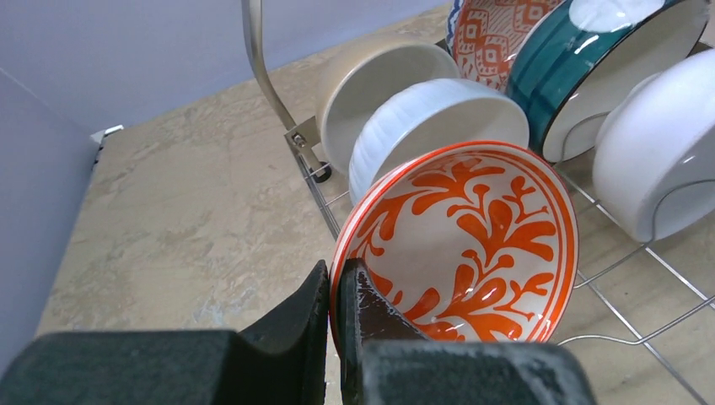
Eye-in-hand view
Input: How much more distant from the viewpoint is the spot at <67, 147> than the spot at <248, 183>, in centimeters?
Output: 13.0 centimeters
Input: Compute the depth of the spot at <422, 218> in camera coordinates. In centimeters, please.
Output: 16.4 centimeters
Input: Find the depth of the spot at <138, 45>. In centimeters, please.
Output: 48.7 centimeters
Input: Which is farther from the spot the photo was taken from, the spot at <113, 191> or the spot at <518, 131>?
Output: the spot at <113, 191>
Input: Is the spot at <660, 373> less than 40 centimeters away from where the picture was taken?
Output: yes
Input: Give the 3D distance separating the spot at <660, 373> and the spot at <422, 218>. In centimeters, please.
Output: 18.8 centimeters
